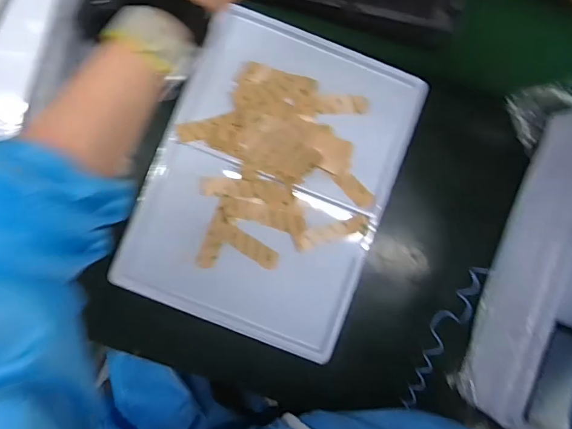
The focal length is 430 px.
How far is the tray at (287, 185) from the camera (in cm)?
45.7
